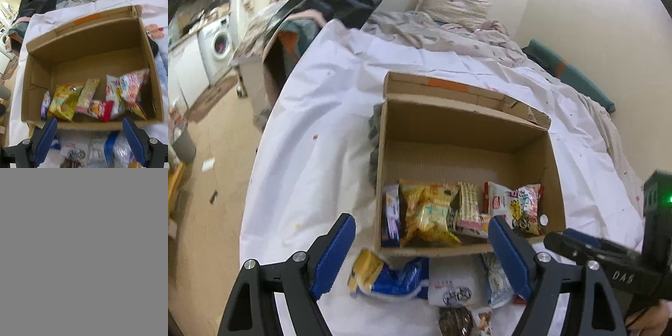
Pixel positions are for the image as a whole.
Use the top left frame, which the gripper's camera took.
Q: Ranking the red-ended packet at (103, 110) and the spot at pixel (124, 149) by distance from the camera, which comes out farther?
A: red-ended packet at (103, 110)
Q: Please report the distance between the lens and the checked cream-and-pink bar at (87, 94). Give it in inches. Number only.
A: 9.8
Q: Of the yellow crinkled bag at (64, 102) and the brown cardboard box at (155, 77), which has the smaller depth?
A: brown cardboard box
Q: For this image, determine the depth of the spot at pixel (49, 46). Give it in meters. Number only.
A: 0.255
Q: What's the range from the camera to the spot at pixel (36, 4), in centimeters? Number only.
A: 56.8
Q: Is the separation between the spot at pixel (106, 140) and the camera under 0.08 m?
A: Nope.
